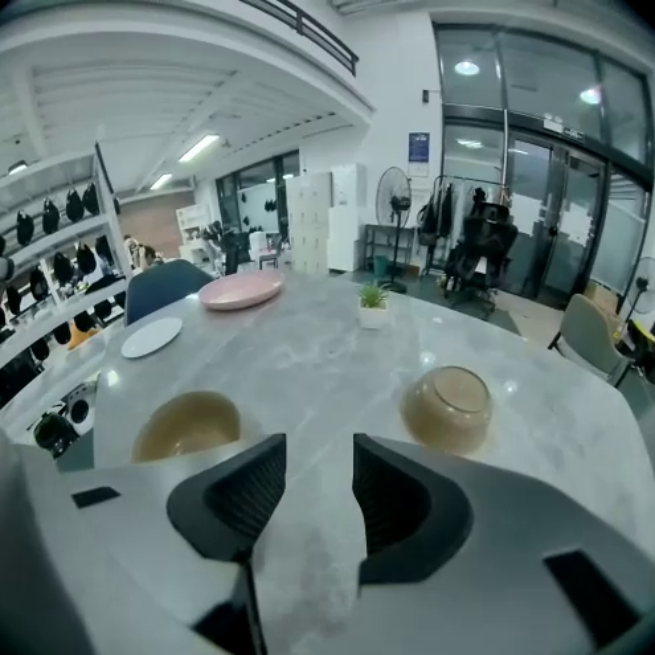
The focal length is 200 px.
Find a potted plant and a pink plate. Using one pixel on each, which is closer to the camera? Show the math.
Potted plant: at (372, 297), depth: about 34.8 cm
Pink plate: at (242, 290), depth: about 57.5 cm
Depths: 34.8 < 57.5
Answer: potted plant
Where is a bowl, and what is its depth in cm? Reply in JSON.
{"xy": [445, 410], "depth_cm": 17.8}
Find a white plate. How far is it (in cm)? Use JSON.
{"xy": [160, 332], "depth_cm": 40.2}
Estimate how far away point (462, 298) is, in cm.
208.2
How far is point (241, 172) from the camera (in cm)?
403.8
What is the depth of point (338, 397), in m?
0.25
